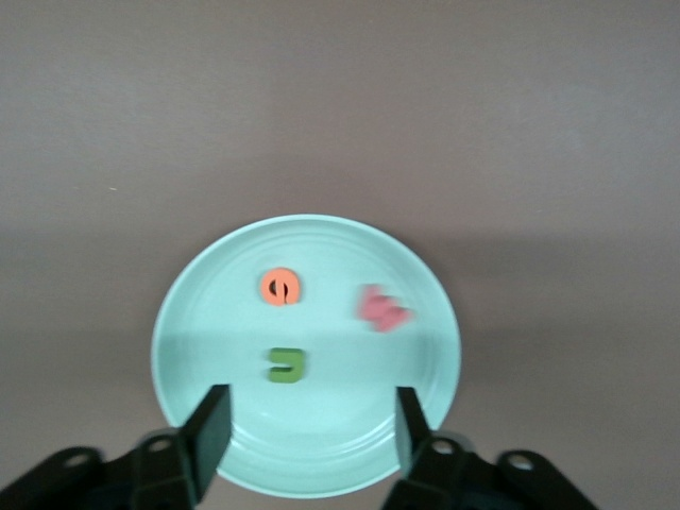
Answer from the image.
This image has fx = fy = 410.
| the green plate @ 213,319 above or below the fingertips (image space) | above |
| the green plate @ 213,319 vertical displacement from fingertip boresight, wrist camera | up by 0.004 m |
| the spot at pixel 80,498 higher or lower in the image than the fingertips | lower |
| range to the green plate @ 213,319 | 0.277 m |
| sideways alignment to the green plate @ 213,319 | left by 0.075 m |
